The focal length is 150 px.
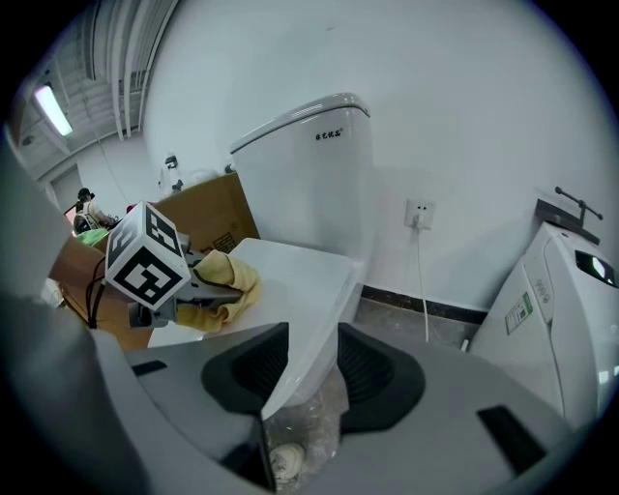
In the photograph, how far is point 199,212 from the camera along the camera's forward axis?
39.9 centimetres

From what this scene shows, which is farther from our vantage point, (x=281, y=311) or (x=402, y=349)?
(x=281, y=311)

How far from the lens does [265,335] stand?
0.261ft

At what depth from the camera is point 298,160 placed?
10.32 inches

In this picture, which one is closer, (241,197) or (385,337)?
(385,337)

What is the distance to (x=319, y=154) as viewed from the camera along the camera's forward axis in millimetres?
235

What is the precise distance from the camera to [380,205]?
16.83 inches

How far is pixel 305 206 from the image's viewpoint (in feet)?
1.039

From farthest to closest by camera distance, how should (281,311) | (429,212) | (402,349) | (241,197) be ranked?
(241,197), (429,212), (281,311), (402,349)

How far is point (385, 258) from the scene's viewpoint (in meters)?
0.517

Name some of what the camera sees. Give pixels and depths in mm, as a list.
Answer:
- cloth (236,281): 218 mm

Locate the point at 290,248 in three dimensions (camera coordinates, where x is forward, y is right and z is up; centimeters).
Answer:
(34.8, -5.1, 0.2)

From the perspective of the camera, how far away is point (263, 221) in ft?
1.424

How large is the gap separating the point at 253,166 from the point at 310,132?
184 mm

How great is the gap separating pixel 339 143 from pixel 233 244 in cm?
49.7

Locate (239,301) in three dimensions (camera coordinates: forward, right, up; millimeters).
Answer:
(233, -127, -90)

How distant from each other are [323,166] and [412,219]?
32.7 centimetres

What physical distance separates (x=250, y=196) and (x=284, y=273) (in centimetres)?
26.5
